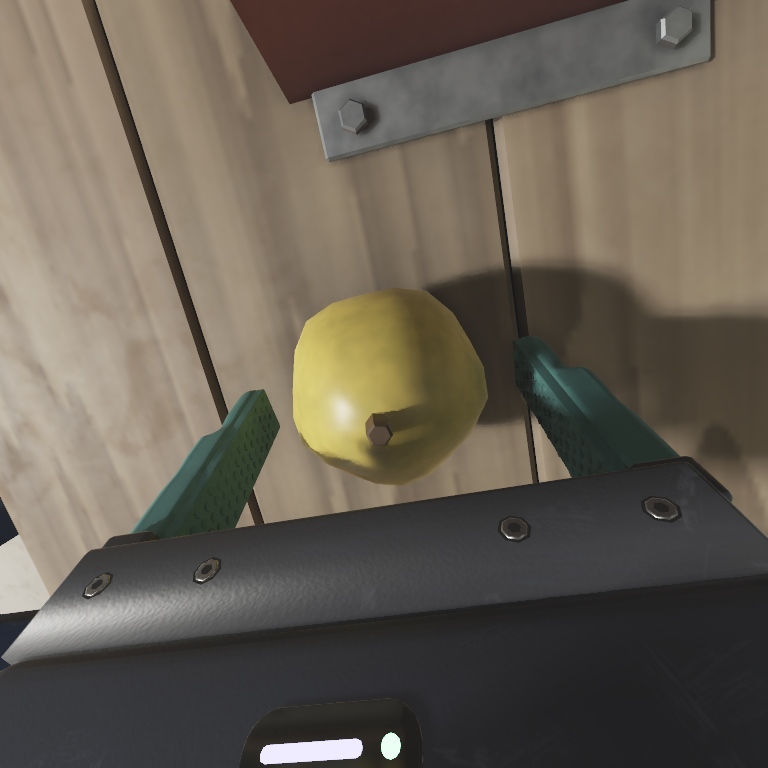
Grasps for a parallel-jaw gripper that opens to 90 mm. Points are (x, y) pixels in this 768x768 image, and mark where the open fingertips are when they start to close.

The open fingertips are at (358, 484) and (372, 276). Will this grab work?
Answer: Yes

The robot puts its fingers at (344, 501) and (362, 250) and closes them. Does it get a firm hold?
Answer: Yes

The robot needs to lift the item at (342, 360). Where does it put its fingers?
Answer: [[381, 496], [395, 264]]

